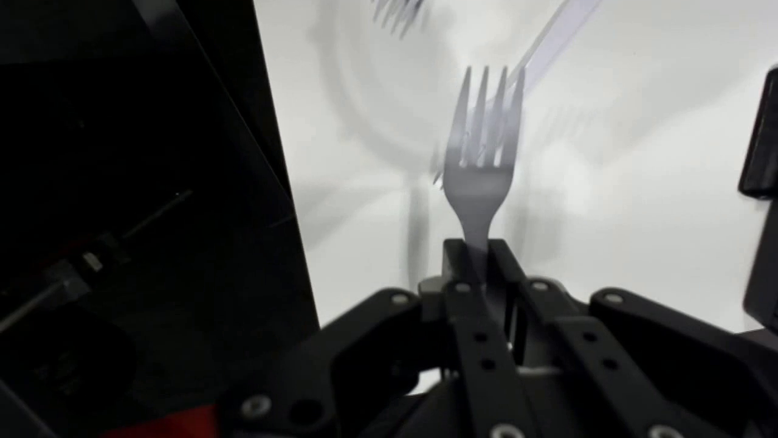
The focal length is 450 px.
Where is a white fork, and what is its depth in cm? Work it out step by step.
Pixel: (478, 186)
Edge pixels: (443, 164), (513, 175)
Size in the image = sqrt((513 - 443)**2 + (175 - 164)**2) = 71 px
Real size ~ 2.5 cm
Distance from the camera = focal length * real size / size in the image = 450 * 2.5 / 71 = 15.8 cm
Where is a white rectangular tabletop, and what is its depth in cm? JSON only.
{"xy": [638, 243], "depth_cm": 27.7}
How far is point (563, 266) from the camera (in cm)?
28.1
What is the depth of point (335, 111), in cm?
24.7
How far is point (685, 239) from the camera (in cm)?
27.6
